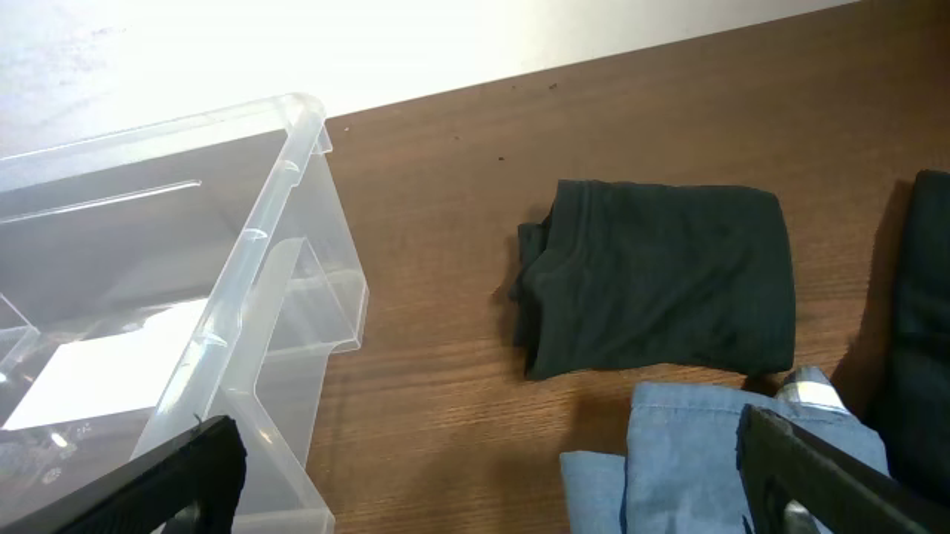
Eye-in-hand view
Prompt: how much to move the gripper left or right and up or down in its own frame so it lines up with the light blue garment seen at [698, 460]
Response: Go 8.5 cm to the right and 7.0 cm down.

